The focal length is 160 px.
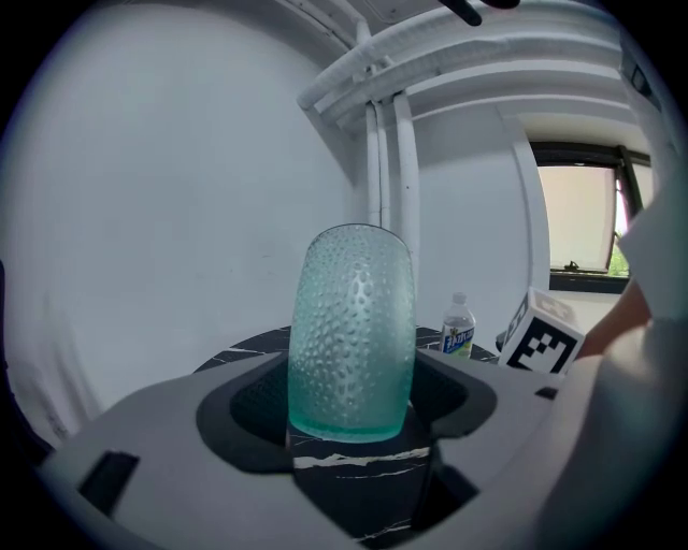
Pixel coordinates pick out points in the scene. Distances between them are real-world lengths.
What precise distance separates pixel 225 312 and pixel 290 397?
0.691 metres

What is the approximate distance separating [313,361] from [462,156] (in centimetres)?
107.4

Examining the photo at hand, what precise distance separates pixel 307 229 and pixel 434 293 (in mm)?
765

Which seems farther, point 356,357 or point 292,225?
point 292,225

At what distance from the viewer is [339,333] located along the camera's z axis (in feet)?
0.211

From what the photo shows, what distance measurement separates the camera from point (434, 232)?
0.774m

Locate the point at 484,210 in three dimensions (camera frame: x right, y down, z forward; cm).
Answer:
(67.0, -30.5, 60.8)

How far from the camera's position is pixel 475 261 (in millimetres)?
657

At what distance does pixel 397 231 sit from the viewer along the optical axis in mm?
728

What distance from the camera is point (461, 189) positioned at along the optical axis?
66.5cm

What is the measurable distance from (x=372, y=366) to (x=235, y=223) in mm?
747

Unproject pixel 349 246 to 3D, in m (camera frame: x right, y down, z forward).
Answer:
(0.002, -0.013, 0.078)

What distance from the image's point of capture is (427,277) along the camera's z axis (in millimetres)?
814

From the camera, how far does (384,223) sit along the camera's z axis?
0.760 m

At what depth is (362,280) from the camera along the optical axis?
0.071m

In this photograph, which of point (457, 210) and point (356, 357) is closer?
point (356, 357)

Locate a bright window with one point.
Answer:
(575,220)

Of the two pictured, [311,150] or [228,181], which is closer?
[228,181]
